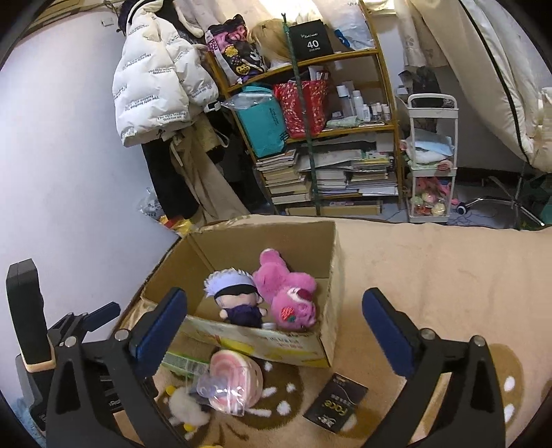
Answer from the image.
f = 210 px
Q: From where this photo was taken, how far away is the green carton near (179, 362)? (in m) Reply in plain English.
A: Relative to the camera, the green carton near (179, 362) sits at a depth of 0.213 m.
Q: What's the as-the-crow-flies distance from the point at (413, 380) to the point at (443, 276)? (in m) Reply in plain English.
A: The direct distance between the point at (413, 380) and the point at (443, 276) works out to 0.280 m.
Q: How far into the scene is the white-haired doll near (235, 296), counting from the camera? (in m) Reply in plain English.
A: In this image, the depth of the white-haired doll near (235, 296) is roughly 0.286 m.
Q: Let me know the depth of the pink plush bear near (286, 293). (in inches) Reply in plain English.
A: Looking through the camera, the pink plush bear near (286, 293) is about 9.4 in away.
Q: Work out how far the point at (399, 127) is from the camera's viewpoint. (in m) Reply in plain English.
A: Seen from the camera, the point at (399, 127) lies at a depth of 0.717 m.
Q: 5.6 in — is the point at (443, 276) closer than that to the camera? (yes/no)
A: No.
